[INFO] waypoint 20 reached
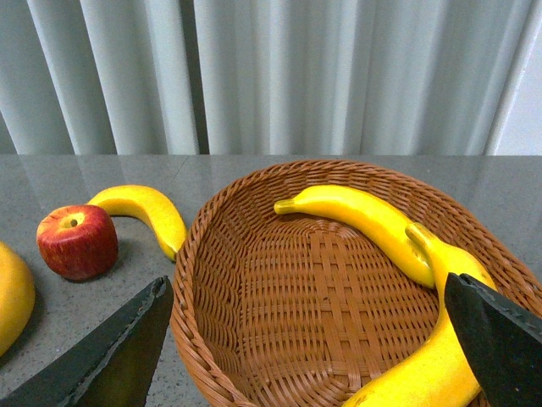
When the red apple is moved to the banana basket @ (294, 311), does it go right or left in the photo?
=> right
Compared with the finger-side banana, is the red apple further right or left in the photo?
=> left
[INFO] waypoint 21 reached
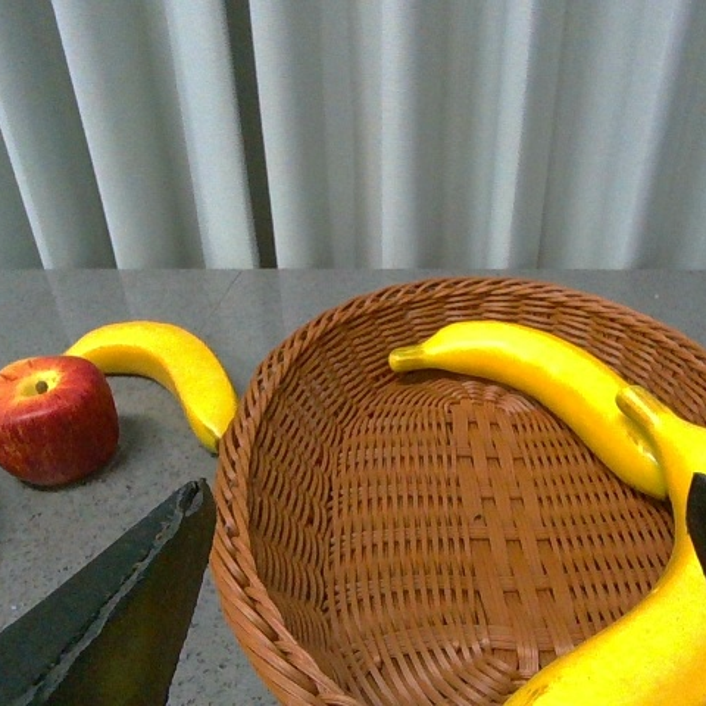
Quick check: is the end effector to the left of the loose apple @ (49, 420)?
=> no
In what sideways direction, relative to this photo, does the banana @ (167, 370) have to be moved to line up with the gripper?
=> right
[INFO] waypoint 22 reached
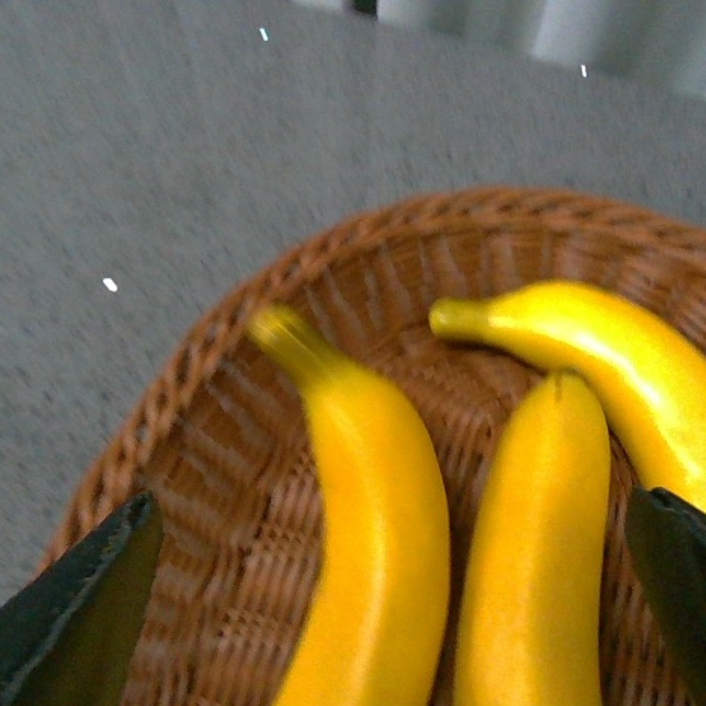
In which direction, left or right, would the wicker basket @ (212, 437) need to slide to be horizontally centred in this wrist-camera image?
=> right
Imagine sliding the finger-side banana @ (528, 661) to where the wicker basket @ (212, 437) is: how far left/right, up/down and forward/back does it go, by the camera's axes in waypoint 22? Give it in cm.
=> left by 9.9 cm; up by 6.1 cm; forward by 4.1 cm
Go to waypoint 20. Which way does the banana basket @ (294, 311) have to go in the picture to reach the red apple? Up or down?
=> up
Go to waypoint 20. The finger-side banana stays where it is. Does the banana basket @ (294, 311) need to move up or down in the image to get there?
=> up
